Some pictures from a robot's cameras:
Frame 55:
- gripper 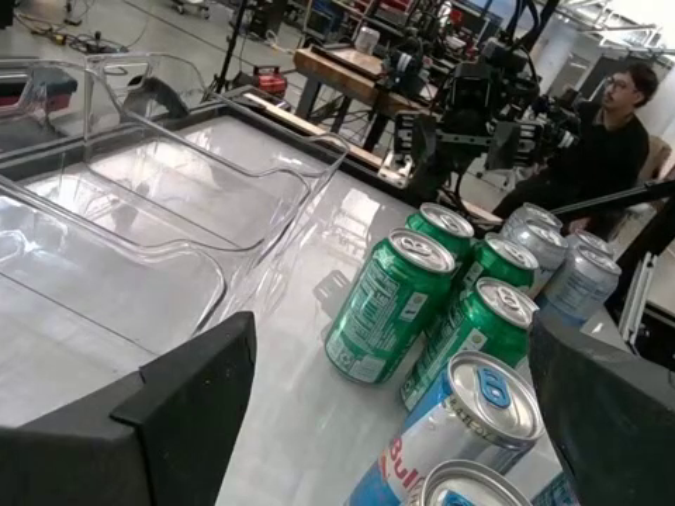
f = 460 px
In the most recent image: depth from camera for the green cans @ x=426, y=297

32.4cm

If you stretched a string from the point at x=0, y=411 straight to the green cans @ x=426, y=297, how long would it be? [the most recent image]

26.4cm

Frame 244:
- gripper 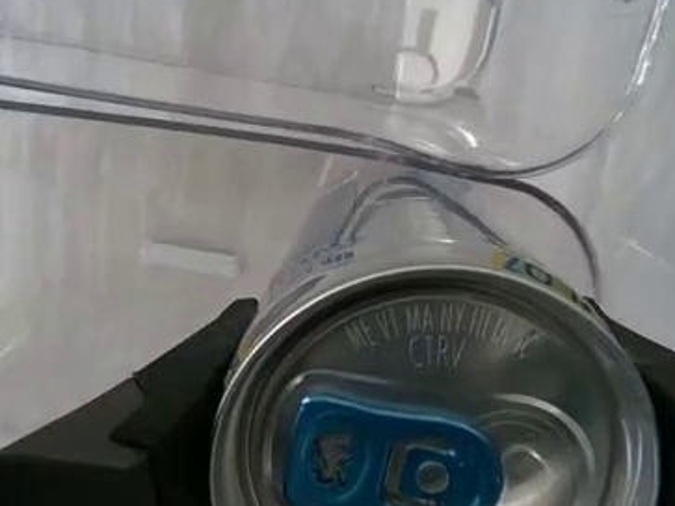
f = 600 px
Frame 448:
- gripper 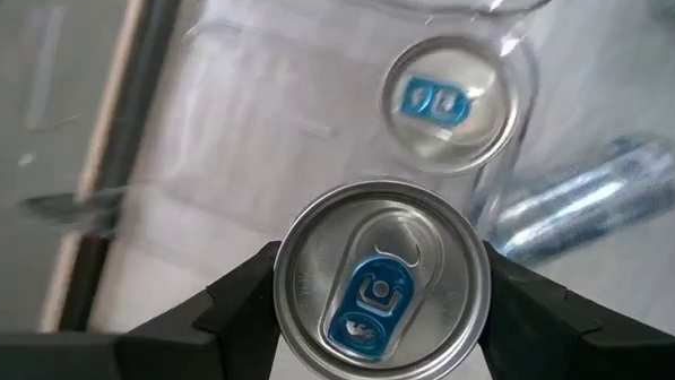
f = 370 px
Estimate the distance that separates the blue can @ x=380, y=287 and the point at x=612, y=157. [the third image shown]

20.4cm

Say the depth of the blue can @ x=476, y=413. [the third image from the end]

20.1cm

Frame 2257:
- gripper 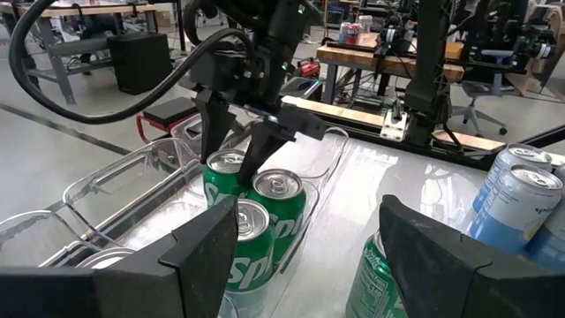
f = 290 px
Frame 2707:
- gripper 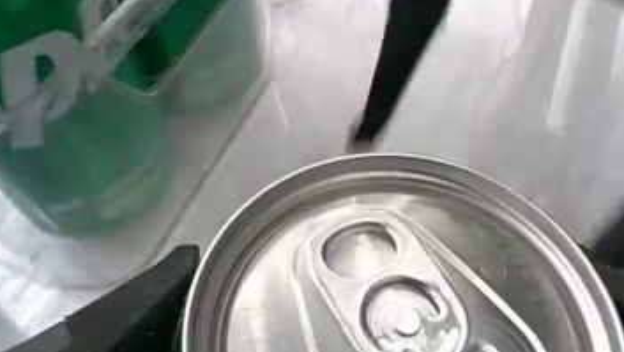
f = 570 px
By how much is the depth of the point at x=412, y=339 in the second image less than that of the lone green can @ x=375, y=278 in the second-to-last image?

17.5cm

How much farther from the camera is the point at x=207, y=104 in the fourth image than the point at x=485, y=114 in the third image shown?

9.7cm

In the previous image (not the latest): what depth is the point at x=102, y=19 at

338.7cm

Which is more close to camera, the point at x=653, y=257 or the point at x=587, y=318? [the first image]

the point at x=587, y=318

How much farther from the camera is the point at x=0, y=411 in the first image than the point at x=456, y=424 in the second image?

18.5cm

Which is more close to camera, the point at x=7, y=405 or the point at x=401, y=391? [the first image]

the point at x=7, y=405

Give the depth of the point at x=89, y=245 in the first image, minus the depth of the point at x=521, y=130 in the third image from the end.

13.0cm

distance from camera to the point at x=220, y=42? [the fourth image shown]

25.5cm

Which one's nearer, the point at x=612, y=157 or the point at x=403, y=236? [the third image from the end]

the point at x=403, y=236

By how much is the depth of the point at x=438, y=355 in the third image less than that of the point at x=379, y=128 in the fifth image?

9.4cm

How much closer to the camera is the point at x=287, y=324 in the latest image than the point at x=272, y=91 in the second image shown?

15.1cm

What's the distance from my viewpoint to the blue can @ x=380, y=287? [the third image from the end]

8.7cm

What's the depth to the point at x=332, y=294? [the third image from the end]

9.0cm

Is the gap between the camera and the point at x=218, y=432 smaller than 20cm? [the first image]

yes

